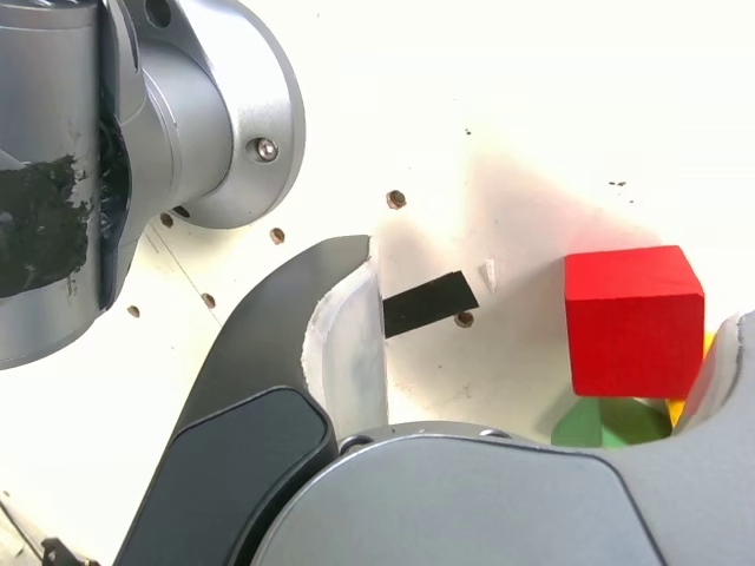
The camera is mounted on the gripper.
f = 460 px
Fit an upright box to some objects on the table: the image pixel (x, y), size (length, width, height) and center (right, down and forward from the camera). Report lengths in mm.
1. red cube: [635, 317], [40, 39, 42], [91, 12, 168] mm

